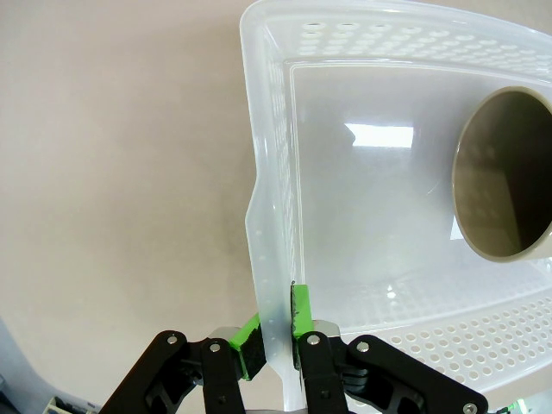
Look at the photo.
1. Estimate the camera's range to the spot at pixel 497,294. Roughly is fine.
Around 0.21 m
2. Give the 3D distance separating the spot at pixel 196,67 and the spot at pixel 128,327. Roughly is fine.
Around 0.23 m
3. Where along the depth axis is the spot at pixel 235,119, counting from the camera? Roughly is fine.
Around 0.18 m
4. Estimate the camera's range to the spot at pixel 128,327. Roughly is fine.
Around 0.25 m
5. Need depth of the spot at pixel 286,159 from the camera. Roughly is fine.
Around 0.17 m
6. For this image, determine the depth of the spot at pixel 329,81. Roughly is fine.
Around 0.16 m
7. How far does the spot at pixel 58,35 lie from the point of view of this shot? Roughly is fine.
Around 0.15 m
